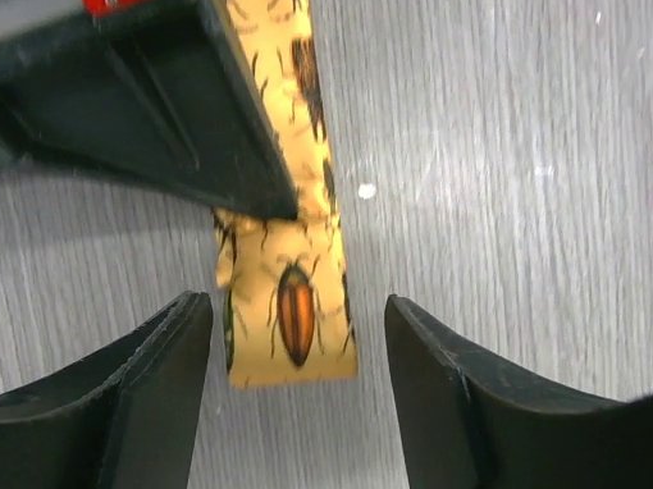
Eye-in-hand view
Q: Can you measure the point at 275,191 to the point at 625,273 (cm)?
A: The distance is about 12.7 centimetres.
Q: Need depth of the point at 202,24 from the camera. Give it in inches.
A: About 4.1 inches.
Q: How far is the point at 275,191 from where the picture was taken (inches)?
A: Estimated at 5.9 inches.
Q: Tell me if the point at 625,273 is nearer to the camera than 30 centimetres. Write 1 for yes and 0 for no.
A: 1
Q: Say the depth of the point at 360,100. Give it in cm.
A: Approximately 17.4 centimetres.
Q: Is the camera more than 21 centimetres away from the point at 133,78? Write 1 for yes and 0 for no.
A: 0
